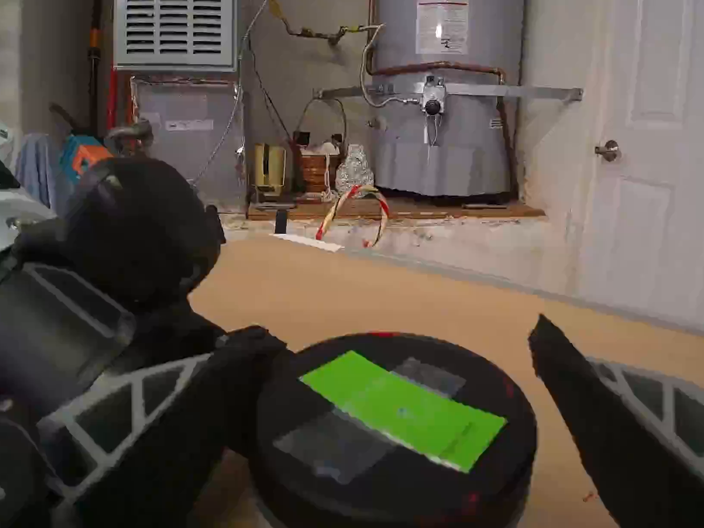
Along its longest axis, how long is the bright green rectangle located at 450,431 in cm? Around 4.9 centimeters, longest side.
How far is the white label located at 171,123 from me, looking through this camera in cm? Close to 133.7 centimeters.
